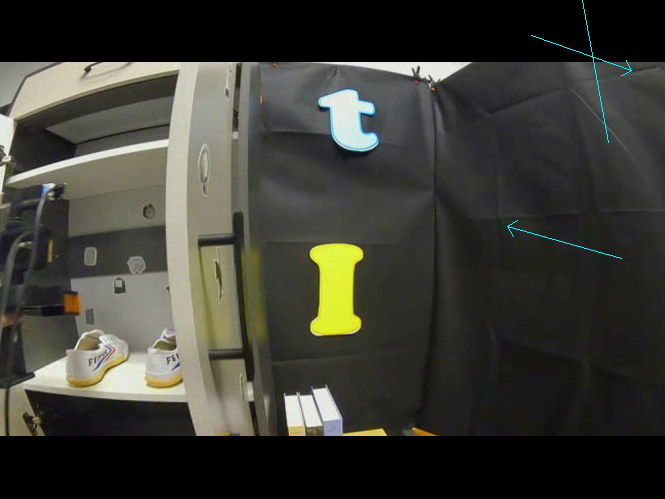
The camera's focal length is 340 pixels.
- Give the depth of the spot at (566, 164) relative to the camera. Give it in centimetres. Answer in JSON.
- {"answer_cm": 61.7}
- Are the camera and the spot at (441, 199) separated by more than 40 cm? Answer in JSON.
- {"answer": true}
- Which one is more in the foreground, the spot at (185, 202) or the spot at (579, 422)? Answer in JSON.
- {"answer": "spot at (185, 202)"}
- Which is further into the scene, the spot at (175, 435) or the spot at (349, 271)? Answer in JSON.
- {"answer": "spot at (349, 271)"}
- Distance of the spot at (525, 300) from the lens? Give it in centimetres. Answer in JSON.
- {"answer_cm": 74.0}
